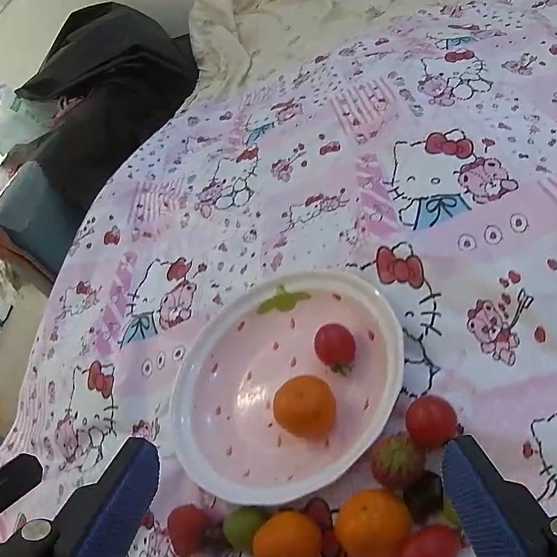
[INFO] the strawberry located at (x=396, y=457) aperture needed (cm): 3.0
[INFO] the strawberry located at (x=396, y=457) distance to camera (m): 0.225
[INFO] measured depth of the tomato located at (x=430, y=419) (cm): 23.7
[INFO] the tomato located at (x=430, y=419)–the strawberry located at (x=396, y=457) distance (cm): 3.1
